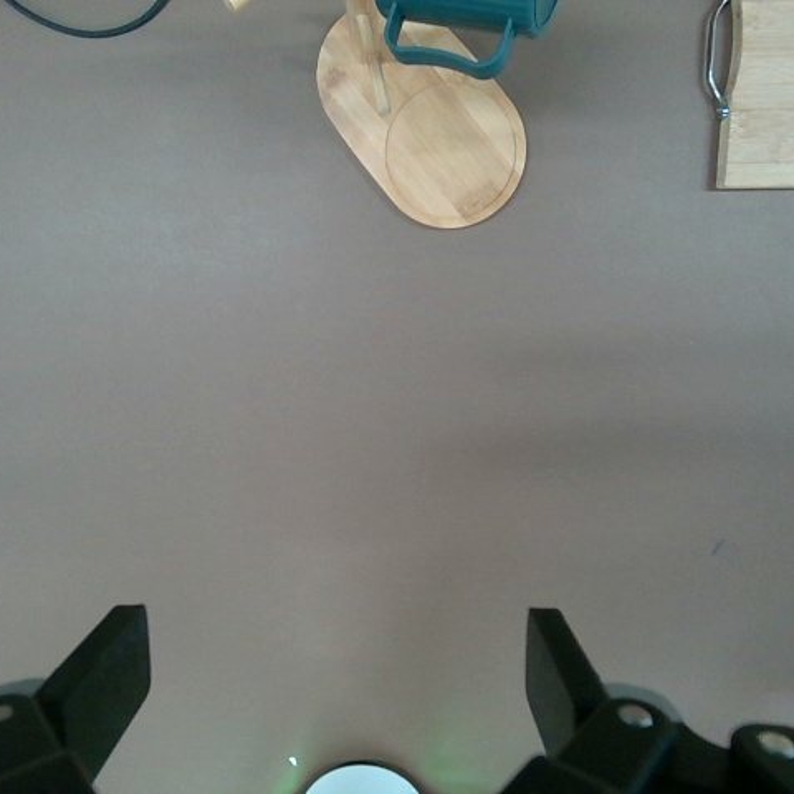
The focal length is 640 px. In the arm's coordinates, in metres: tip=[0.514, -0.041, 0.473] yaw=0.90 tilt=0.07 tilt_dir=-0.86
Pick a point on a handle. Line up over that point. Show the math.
Handle: at (417, 57)
Spot straight below the gripper: (373, 392)
Gap right in the picture ≈ 0.035 m
Gap up in the picture ≈ 0.228 m
Picture right, in the arm's axes = (cos(yaw), sin(yaw)) = (cos(0.90), sin(0.90)) = (0.622, 0.783)
Picture up, in the arm's axes = (-sin(yaw), cos(yaw)) = (-0.783, 0.622)
Move = gap right × picture right + gap up × picture up = 0.035 × (0.622, 0.783) + 0.228 × (-0.783, 0.622) = (-0.157, 0.169) m
Goal = tip + move = (0.514, -0.041) + (-0.157, 0.169) = (0.357, 0.128) m
Length of the move = √((-0.157)² + 0.169²) = 0.231 m
Lined up before moving (within 0.02 m)? 0.231 ≥ 0.02, so no
